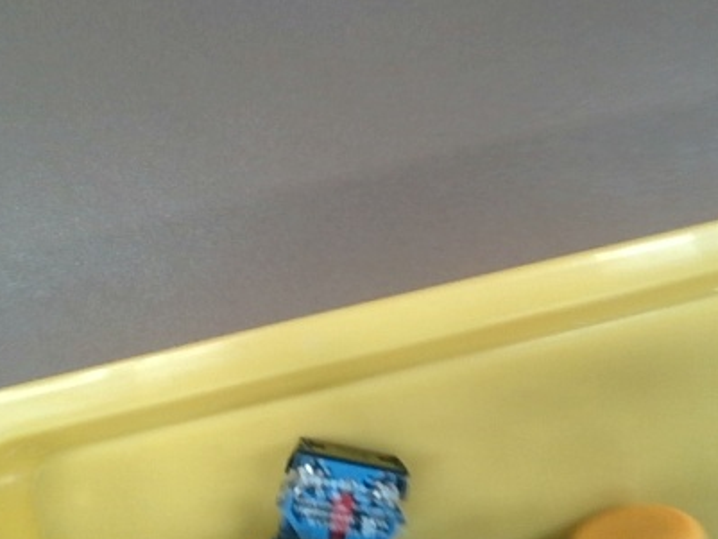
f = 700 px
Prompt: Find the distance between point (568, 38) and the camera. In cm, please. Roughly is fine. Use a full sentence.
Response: Looking through the camera, point (568, 38) is about 23 centimeters away.

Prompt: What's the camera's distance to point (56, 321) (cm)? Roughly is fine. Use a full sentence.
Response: Along the camera's viewing axis, point (56, 321) is 22 centimeters out.

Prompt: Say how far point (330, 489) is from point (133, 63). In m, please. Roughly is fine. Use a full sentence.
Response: Point (330, 489) and point (133, 63) are 0.15 meters apart.

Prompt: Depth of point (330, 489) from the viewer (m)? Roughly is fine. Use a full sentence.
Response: Point (330, 489) appears at a camera distance of 0.19 meters.

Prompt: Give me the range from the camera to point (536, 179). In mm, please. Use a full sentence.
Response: The estimated depth of point (536, 179) from the camera is 227 millimeters.

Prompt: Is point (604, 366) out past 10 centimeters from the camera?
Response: yes

